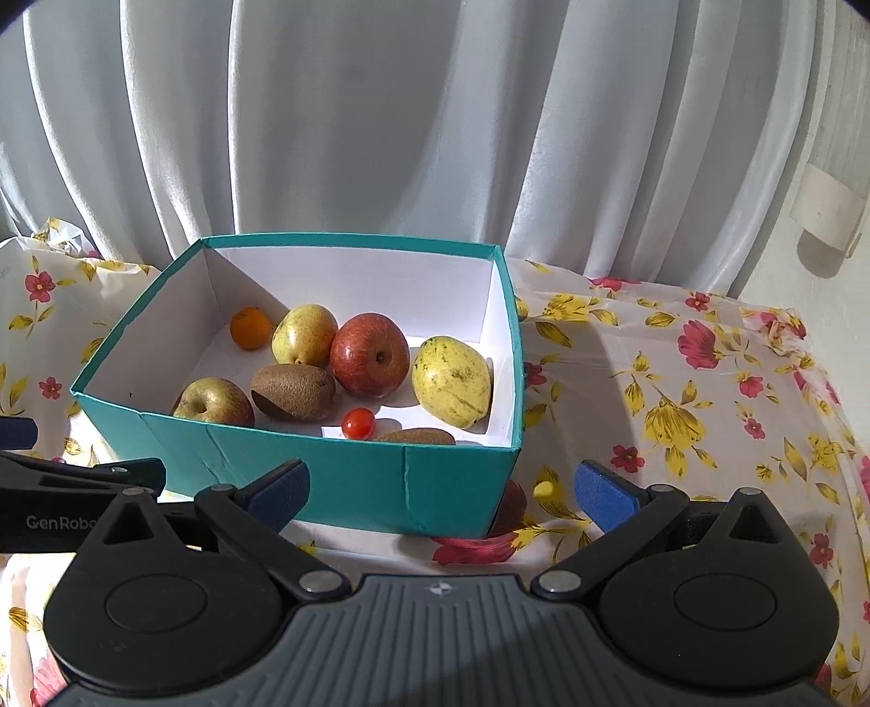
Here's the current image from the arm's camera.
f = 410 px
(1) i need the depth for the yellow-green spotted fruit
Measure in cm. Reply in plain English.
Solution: Its depth is about 29.6 cm.
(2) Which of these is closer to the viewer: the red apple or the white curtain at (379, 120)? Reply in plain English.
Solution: It looks like the red apple is nearer.
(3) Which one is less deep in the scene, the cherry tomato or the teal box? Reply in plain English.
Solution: Looks like the teal box.
